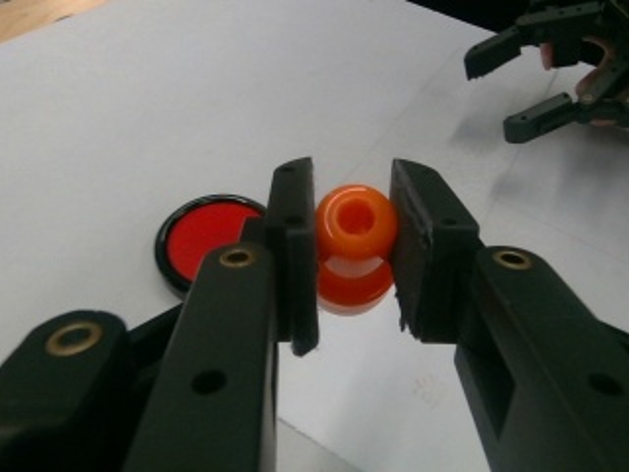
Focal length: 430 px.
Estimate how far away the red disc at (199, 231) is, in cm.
24.1
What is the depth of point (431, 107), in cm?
34.9
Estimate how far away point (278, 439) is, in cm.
18.1
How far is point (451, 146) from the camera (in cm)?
32.1
